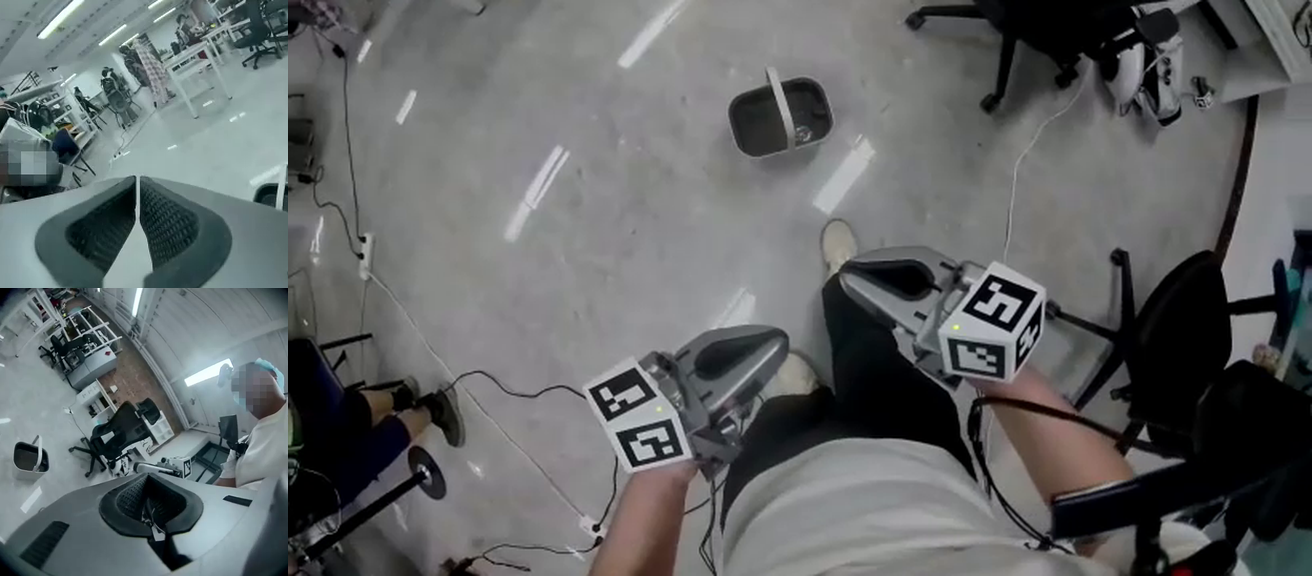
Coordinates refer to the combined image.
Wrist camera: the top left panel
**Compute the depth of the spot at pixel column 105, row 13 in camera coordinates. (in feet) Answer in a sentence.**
In camera coordinates, the spot at pixel column 105, row 13 has a depth of 9.9ft.

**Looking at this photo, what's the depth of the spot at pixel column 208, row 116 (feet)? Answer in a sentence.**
The picture puts the spot at pixel column 208, row 116 at a depth of 5.9ft.

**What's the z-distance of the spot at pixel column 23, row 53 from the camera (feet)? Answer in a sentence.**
The spot at pixel column 23, row 53 is at a depth of 9.2ft.

